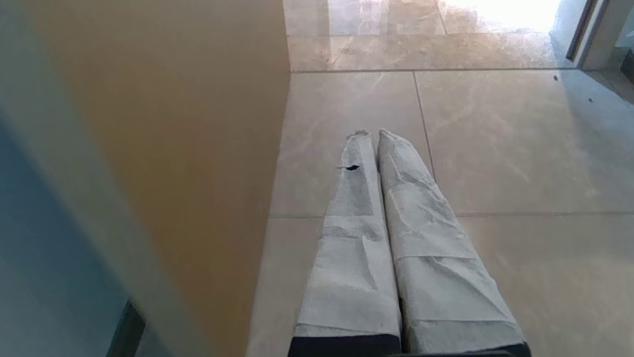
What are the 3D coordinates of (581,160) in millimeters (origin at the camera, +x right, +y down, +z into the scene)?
(657, -43, 1062)

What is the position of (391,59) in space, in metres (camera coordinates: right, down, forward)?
(0.248, -0.395, 1.448)

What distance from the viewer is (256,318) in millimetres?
815

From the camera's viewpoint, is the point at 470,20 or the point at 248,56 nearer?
the point at 248,56

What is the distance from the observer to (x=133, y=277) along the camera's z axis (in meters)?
0.437

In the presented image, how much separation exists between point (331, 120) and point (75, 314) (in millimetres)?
785

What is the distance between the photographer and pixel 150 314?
1.600 ft

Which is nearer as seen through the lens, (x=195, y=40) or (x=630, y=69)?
(x=195, y=40)

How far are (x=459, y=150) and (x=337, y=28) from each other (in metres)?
0.762

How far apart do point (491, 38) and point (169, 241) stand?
1431 millimetres

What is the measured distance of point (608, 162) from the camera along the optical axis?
3.440 ft

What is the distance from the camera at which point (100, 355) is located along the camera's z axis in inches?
27.32

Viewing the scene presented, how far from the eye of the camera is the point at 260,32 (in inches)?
36.01

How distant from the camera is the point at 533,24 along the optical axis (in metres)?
1.579

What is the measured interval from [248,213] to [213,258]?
215 mm

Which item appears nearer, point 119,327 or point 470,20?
point 119,327

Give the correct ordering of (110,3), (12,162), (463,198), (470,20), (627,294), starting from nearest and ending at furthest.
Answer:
(110,3)
(12,162)
(627,294)
(463,198)
(470,20)

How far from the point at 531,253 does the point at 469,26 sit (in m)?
1.008

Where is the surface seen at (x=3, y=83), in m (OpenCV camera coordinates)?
(-0.194, -0.059, 0.280)

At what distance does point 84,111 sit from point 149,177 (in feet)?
0.351

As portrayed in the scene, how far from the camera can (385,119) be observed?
1.221m

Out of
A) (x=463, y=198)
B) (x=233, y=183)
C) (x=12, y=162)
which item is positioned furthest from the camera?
(x=463, y=198)

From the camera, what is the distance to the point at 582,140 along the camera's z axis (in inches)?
43.90
